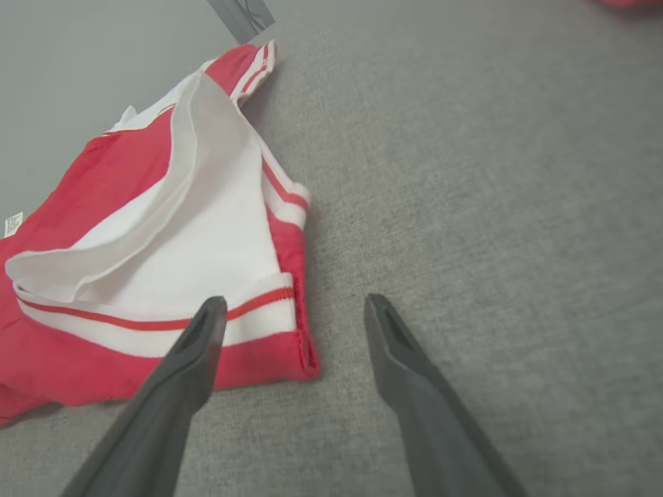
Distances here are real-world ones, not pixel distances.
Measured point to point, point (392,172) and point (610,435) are 3.4 inches apart.
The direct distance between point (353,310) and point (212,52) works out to 24.0 inches.
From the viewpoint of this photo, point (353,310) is 4.1 inches away.
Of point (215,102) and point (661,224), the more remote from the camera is point (215,102).
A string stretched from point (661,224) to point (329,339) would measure 3.2 inches.
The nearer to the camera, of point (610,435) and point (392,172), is point (610,435).
